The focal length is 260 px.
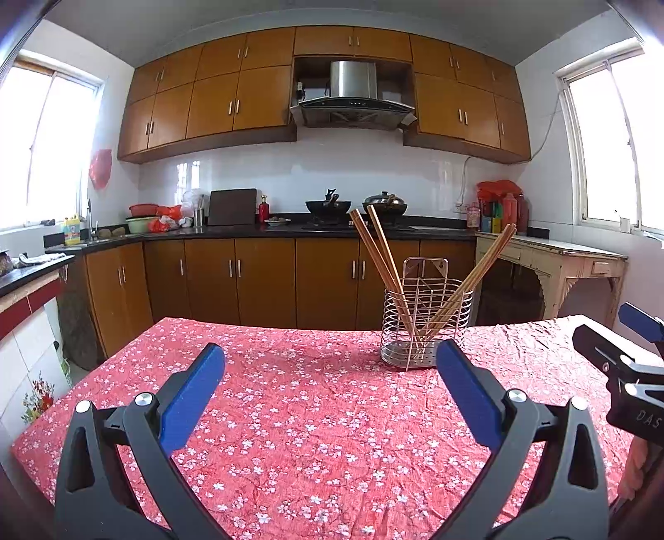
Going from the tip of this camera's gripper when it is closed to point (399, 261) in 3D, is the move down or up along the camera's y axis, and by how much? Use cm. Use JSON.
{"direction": "up", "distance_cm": 8.9}

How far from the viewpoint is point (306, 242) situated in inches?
57.93

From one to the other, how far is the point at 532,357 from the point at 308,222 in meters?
1.782

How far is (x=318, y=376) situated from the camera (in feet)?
1.172

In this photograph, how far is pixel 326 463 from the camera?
202 mm

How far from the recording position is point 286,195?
6.419 feet

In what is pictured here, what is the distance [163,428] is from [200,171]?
232.8 cm

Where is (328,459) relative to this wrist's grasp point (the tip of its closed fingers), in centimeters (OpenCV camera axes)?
(-0.2, 15.7, 7.8)

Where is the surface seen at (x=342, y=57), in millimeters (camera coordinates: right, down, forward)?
(86, -1565, 1412)

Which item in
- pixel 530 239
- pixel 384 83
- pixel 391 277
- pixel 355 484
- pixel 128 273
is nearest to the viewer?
pixel 355 484

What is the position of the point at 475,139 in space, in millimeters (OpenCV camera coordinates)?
(1079, -978, 1516)

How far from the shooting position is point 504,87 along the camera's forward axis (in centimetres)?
139.5

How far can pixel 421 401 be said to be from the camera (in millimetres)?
295

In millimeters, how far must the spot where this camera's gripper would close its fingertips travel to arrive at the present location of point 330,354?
311

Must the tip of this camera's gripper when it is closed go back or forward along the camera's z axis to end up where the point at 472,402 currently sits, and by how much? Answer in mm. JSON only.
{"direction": "back", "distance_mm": 56}

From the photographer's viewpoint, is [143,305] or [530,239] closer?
[530,239]

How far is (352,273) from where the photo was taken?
1.515 metres

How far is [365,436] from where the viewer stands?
0.241 m

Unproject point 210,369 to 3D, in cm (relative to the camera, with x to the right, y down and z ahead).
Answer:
(-5.3, 4.3, 9.7)

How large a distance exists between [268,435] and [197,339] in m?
0.276

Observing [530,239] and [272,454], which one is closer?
[272,454]

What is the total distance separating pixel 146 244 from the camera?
1.457 meters

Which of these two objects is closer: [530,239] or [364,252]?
[530,239]

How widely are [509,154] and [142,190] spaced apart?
3.338 meters

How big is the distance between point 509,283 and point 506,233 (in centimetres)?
157.2

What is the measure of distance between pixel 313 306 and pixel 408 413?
1.297 metres

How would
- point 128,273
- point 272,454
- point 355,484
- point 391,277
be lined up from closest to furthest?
point 355,484 → point 272,454 → point 391,277 → point 128,273
